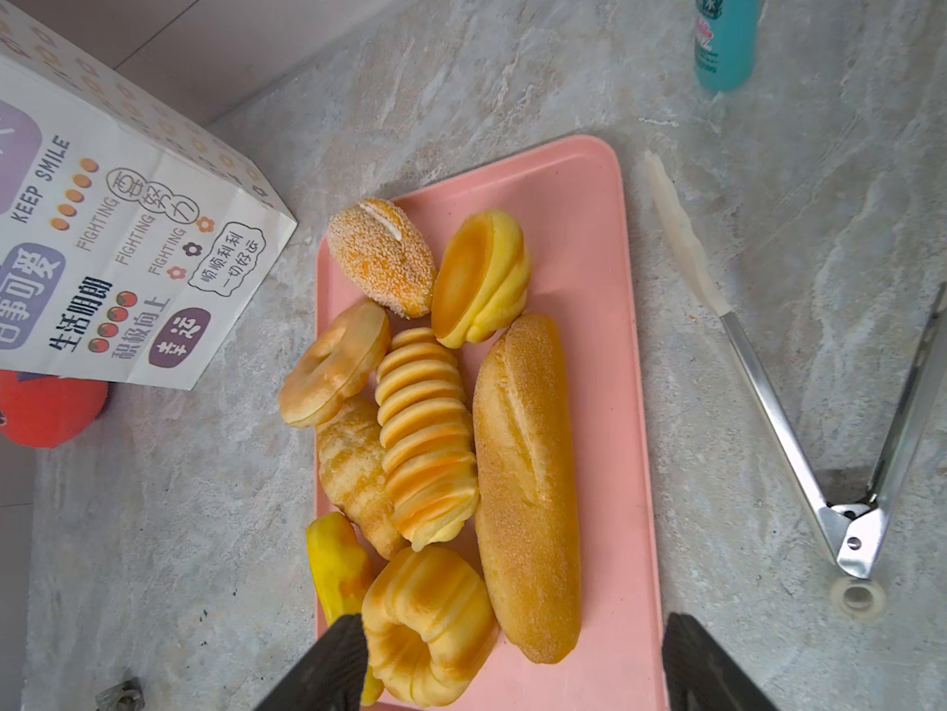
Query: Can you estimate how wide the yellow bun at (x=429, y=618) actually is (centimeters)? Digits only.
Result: 8.1
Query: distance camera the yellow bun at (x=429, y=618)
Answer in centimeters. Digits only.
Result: 25.0
